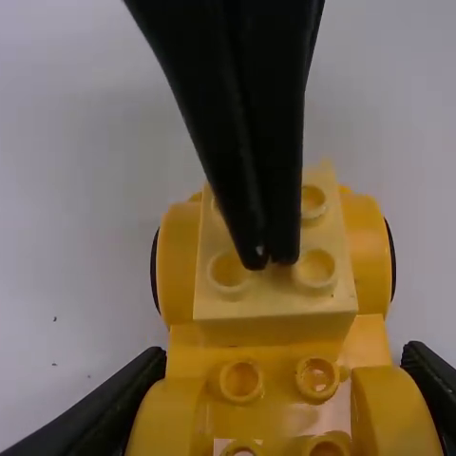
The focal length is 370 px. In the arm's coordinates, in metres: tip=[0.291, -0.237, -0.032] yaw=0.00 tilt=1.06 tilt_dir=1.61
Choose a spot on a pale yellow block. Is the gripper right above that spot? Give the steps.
Pale yellow block: pixel (275, 302)
Spot straight below the gripper: (284, 366)
Offset right in the picture ≈ 0.000 m
Offset up in the picture ≈ 0.004 m
Picture right, in the arm's axes = (cos(yaw), sin(yaw)) = (cos(0.00), sin(0.00)) = (1.000, 0.000)
Picture up, in the arm's axes = (-sin(yaw), cos(yaw)) = (0.000, 1.000)
Move = offset right × picture right + offset up × picture up = 0.000 × (1.000, 0.000) + 0.004 × (0.000, 1.000) = (0.000, 0.004) m
New position = tip + move = (0.291, -0.237) + (0.000, 0.004) = (0.291, -0.233) m
Distance to move = √(0.000² + 0.004²) = 0.004 m
Lined up (within 0.02 m)? 0.004 < 0.02, so yes
